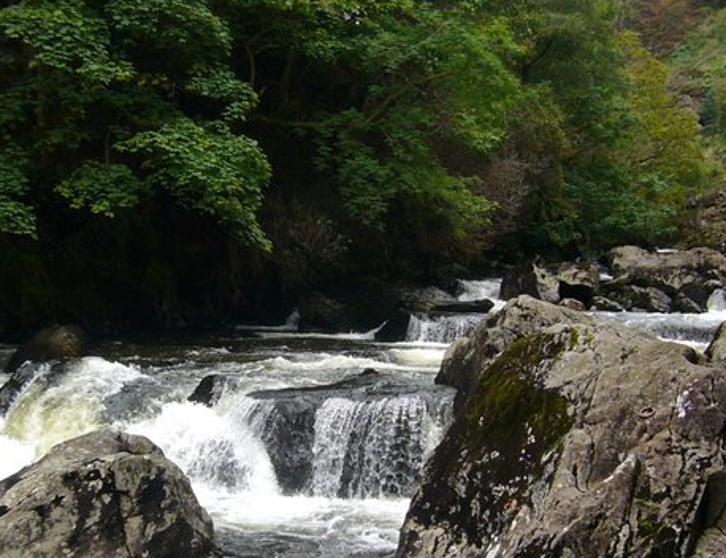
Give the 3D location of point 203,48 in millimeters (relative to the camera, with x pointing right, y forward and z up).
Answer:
(-2434, 15151, 3482)

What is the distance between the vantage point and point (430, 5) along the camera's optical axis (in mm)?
20171

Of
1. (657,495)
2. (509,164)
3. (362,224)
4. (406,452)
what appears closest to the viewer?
(657,495)

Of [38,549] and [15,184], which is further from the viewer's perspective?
[15,184]

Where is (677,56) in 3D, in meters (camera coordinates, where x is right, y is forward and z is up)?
(20.51, 71.33, 14.61)

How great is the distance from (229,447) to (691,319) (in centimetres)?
1062

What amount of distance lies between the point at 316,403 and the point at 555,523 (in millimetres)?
4801

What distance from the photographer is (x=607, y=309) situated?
795 inches

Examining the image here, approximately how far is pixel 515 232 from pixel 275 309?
851cm

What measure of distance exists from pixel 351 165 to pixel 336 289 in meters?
2.98

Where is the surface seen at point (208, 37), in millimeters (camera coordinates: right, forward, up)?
(-2282, 14646, 3522)

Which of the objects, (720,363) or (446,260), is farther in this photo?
(446,260)

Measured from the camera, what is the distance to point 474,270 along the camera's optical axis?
24053 millimetres

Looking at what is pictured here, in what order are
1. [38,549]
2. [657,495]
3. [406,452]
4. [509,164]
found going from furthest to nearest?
[509,164] > [406,452] > [38,549] > [657,495]

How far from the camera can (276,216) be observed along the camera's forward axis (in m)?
18.3

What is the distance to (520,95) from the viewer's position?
21143mm

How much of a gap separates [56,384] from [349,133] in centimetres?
904

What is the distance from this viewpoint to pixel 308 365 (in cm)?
1346

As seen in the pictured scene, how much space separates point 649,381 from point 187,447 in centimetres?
561

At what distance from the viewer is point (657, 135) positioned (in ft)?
105

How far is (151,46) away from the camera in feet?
49.3

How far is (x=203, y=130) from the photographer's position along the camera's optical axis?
1442cm

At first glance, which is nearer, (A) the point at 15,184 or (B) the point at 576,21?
(A) the point at 15,184
